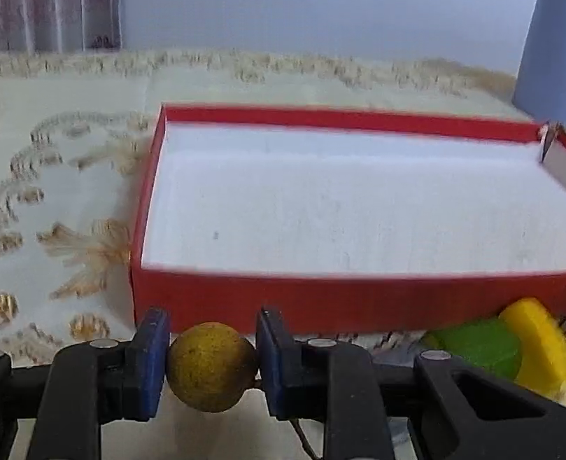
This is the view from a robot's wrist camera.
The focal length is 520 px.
Input: Work out how far the red tray seen at (413, 299) is from the camera's viewpoint. Give it in cm.
Output: 21.1
Input: What distance is the small brown-yellow round fruit seen at (212, 365) from the camera at? Give it in cm.
Output: 12.4
Input: which is nearer, the surface at (301, 456) or the surface at (319, 216)
Output: surface at (301, 456)
